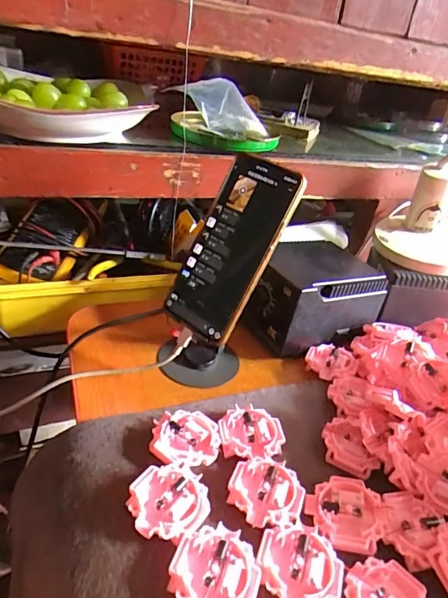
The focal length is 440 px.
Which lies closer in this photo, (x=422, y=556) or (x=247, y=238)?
(x=422, y=556)

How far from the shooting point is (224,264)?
0.392 m

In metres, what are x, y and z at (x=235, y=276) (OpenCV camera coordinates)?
(0.010, -0.020, 0.388)

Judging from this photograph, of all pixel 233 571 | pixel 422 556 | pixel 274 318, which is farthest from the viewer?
pixel 274 318

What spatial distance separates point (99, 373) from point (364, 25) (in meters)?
0.471

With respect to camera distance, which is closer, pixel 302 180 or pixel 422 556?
pixel 422 556

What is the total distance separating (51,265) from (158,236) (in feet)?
0.515

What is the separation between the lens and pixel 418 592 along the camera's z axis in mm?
270

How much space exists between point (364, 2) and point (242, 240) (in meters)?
0.314

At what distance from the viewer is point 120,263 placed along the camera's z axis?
58.4 cm

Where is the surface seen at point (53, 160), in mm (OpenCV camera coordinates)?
(-158, -129, 405)

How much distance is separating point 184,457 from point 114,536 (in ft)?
0.231

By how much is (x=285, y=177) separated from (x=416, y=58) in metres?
0.308

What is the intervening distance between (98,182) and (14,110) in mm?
96

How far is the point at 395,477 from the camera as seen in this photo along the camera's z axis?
1.087ft

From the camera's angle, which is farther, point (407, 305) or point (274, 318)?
point (407, 305)

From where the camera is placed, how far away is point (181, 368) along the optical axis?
0.433m

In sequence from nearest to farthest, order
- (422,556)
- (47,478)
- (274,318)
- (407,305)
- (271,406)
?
(422,556) < (47,478) < (271,406) < (274,318) < (407,305)

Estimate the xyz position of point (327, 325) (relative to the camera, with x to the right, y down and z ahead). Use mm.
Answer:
(113, 28, 476)

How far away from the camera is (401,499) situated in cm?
32.9

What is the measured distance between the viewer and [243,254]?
0.386 meters

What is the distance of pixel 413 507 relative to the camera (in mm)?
324

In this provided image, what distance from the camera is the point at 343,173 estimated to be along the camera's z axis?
56.1 centimetres
